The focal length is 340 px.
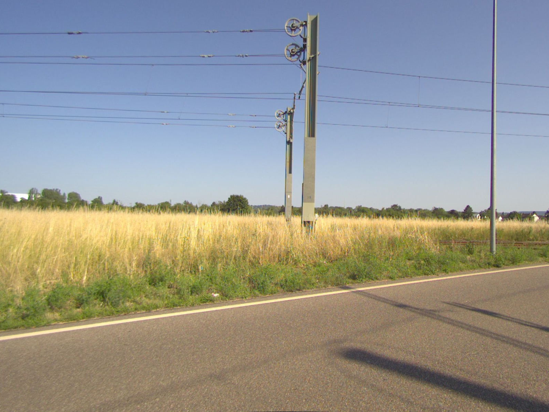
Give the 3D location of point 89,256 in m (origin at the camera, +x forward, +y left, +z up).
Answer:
(6.63, 3.52, -0.93)

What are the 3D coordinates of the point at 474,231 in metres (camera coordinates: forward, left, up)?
(19.39, -11.80, -1.44)

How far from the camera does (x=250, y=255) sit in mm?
7893

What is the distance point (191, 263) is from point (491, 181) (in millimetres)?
9134

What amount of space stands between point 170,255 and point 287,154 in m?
13.4

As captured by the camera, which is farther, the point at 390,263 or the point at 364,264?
the point at 390,263

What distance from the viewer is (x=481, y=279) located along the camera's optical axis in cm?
703

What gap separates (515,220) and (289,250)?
18.8 metres

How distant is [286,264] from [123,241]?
3384 mm

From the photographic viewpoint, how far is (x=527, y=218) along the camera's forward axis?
21.3 m

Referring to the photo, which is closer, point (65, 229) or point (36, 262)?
point (36, 262)

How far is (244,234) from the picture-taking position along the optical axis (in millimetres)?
9556

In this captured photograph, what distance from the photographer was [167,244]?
7.46 m

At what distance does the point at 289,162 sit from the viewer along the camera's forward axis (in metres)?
19.7

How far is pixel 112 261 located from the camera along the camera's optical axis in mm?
6455

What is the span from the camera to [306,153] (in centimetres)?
1046

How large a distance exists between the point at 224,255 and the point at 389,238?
5.05m

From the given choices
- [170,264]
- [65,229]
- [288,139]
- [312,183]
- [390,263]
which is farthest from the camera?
[288,139]

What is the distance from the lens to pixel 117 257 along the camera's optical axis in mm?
6635

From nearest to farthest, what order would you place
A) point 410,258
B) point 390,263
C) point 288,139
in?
point 390,263 → point 410,258 → point 288,139

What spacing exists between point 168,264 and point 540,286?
24.4 ft

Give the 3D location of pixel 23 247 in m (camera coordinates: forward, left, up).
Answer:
(6.26, 4.47, -0.71)

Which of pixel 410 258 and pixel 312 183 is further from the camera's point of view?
pixel 312 183
